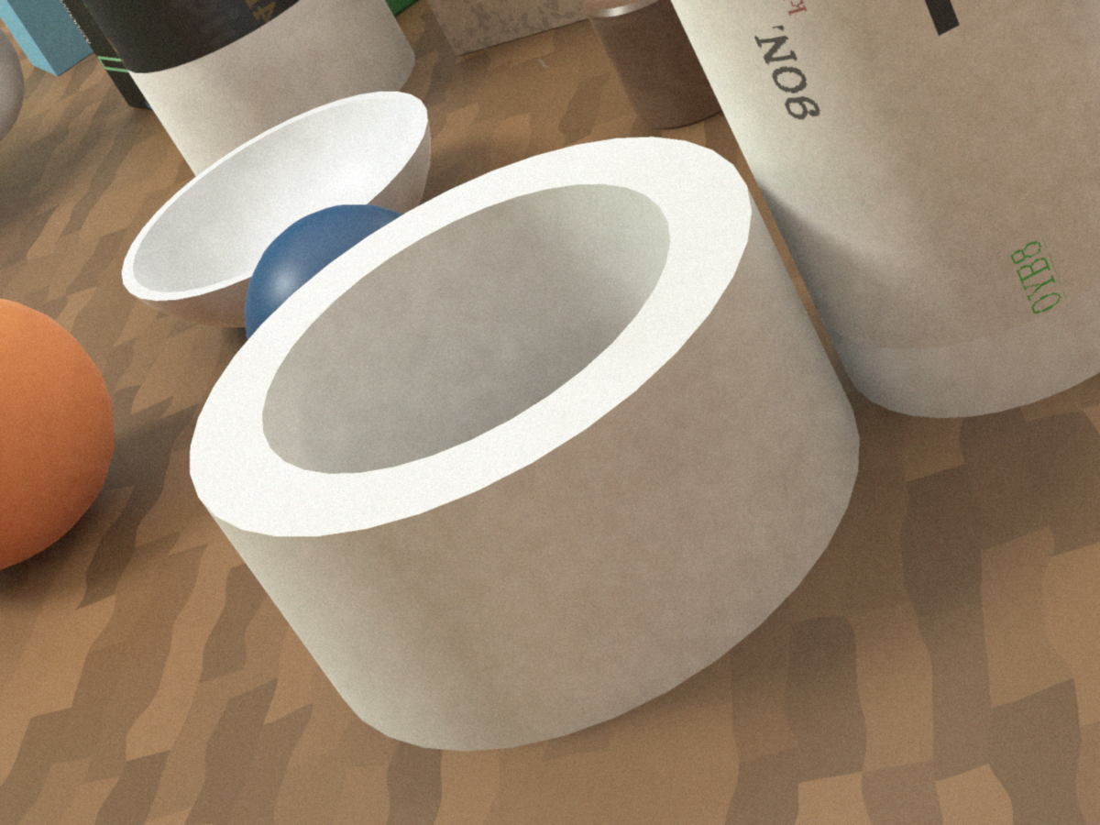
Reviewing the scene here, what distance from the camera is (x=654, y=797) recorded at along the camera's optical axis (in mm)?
283

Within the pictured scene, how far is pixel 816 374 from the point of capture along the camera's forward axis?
1.032 feet

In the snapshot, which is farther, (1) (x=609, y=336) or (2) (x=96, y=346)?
(2) (x=96, y=346)

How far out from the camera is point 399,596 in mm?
291

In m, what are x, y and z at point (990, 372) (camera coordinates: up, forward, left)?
(0.006, 0.313, -0.071)

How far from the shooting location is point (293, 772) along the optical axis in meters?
0.328

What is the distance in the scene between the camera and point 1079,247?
0.303 meters

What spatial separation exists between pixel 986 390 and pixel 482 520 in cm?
9.0

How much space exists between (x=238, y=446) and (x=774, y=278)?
0.093 metres

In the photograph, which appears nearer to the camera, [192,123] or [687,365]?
[687,365]

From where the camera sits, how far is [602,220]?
0.345 meters

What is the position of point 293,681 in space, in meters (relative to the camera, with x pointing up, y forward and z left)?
(-0.049, 0.349, 0.046)

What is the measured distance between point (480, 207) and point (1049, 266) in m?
0.105

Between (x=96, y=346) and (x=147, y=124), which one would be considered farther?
(x=147, y=124)

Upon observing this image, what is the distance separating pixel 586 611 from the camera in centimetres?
29.0

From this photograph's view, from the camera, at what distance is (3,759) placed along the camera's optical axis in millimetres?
373

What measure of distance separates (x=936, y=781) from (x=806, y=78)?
104 mm

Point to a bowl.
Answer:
(273, 197)
